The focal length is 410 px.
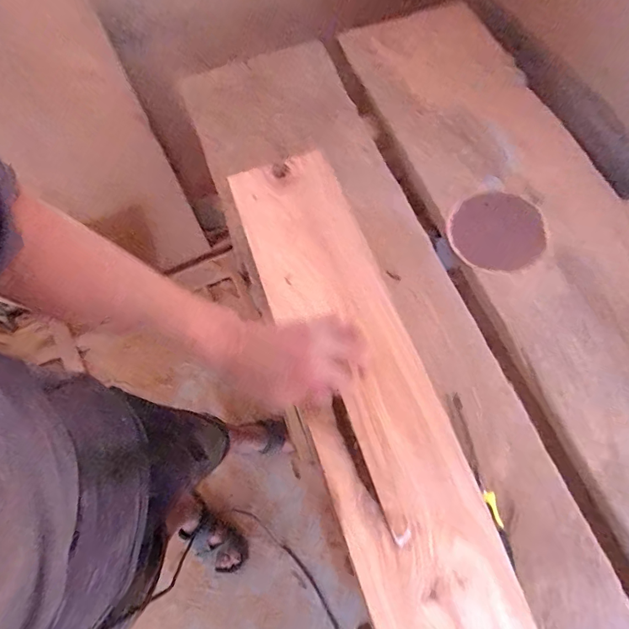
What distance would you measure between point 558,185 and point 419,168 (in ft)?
0.848

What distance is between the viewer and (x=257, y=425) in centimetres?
122.2

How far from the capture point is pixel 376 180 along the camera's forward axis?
0.789 meters

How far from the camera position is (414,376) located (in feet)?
1.516

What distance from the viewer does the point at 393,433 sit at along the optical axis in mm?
443

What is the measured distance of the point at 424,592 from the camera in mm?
397

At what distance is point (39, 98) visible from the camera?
95.6 cm

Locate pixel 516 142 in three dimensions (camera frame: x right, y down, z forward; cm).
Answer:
(39.9, -33.9, 80.7)

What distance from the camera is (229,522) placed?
3.730ft

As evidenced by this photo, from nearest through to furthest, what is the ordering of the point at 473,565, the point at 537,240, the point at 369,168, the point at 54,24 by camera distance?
the point at 473,565 → the point at 537,240 → the point at 369,168 → the point at 54,24

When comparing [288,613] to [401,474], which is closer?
[401,474]

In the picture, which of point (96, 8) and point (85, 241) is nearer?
point (85, 241)

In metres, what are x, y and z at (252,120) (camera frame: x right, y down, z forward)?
(-0.128, -0.400, 0.842)

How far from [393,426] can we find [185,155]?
107.3 cm

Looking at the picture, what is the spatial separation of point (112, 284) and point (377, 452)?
12.19 inches

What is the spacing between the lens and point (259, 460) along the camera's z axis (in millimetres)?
1199

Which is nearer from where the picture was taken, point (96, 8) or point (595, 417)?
point (595, 417)

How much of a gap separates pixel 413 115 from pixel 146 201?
0.779 meters

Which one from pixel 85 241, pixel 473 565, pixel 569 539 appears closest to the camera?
pixel 85 241

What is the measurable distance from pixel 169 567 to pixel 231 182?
3.408 feet

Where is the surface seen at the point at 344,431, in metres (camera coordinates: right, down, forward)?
(0.032, 0.127, 0.445)

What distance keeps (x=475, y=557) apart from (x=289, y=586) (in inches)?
35.31

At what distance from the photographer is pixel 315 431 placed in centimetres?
44.6
